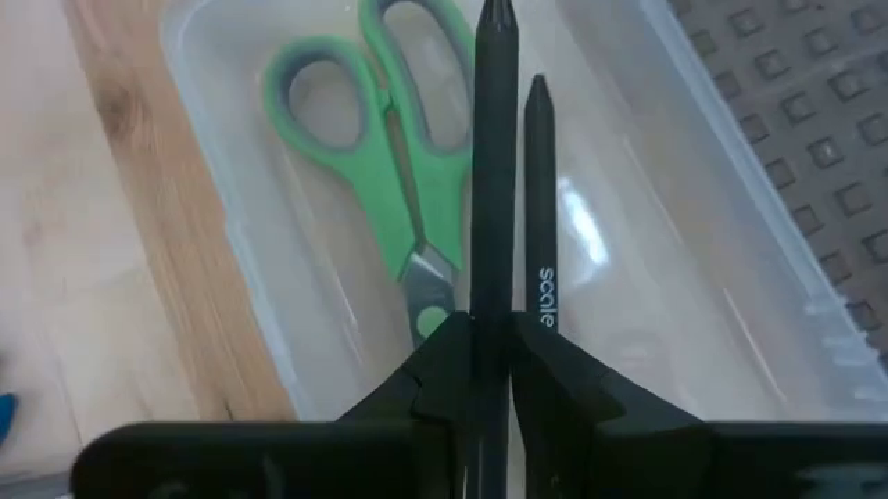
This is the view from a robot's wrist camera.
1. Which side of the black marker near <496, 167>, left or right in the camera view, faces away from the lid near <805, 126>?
left
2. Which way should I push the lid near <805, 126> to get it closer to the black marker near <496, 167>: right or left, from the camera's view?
left
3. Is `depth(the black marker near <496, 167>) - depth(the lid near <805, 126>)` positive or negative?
negative
